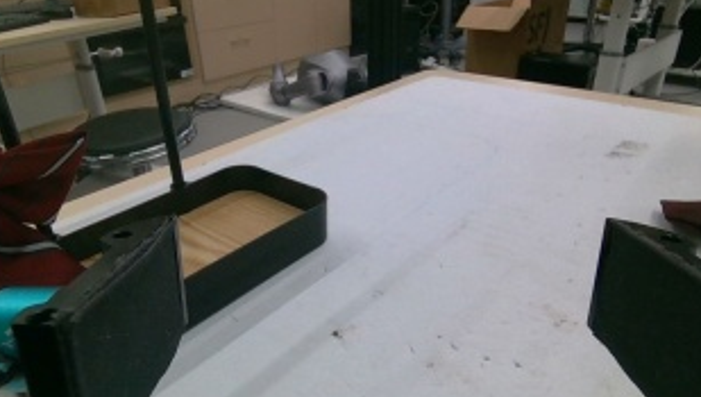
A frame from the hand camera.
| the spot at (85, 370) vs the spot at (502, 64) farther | The spot at (502, 64) |
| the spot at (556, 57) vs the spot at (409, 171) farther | The spot at (556, 57) |
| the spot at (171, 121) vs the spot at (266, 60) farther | The spot at (266, 60) |
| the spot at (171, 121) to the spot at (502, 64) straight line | 7 feet |
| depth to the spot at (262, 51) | 10 feet |
